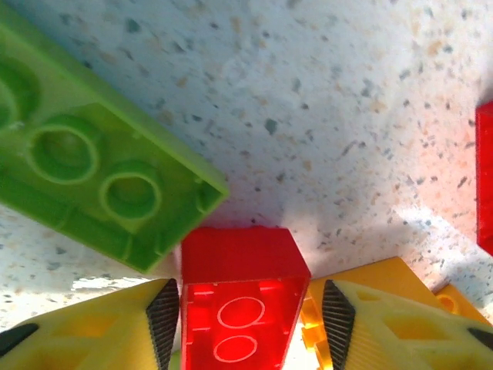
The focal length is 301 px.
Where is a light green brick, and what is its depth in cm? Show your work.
Location: (92, 170)
Endpoints: (24, 213), (118, 92)
Size in pixels = √((118 − 24)² + (213 − 92)²) = 153 px
Actual size ≈ 3.2 cm
Depth = focal length × actual size ÷ size in pixels = 301 × 3.2 ÷ 153 = 6.3 cm
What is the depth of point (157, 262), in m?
0.075
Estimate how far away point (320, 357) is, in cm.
10.3
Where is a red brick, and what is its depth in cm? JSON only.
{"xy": [238, 307], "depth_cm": 8.2}
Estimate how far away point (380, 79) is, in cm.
7.8
